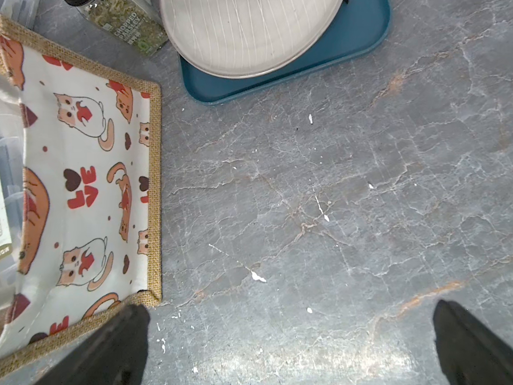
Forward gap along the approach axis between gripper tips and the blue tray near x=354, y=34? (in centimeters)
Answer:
24.1 cm
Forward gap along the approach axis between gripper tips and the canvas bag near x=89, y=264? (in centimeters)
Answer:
10.1 cm
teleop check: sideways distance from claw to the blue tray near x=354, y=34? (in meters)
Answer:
0.059 m to the right
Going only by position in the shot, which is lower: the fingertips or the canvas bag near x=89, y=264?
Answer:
the fingertips
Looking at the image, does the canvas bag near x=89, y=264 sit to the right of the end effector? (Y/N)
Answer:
N
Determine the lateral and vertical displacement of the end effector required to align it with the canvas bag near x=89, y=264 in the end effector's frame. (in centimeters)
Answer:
15.4 cm to the left; 8.6 cm down
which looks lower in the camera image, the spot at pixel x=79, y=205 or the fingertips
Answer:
the fingertips
